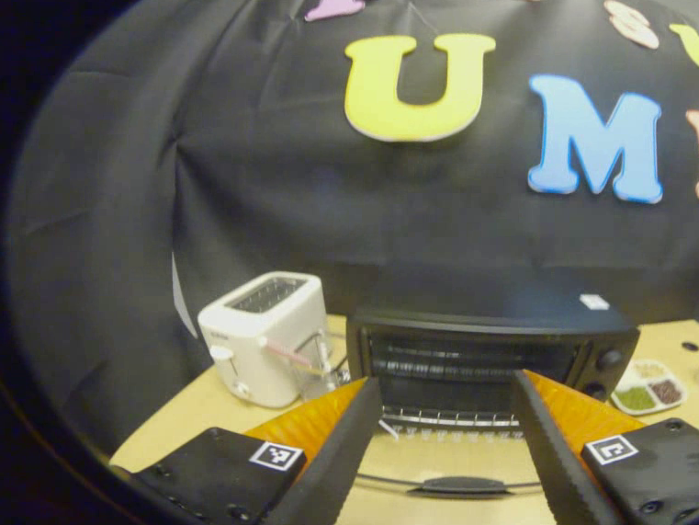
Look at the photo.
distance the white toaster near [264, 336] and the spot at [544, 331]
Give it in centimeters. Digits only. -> 34.3
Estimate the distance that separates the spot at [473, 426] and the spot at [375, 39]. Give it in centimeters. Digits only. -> 85.9
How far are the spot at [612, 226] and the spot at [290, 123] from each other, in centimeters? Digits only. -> 77.8
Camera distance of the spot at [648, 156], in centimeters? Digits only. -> 34.9
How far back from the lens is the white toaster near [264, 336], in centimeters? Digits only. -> 37.5
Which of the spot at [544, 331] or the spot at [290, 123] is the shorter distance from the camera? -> spot at [544, 331]
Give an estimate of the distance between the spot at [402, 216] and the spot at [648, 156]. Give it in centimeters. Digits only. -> 60.8
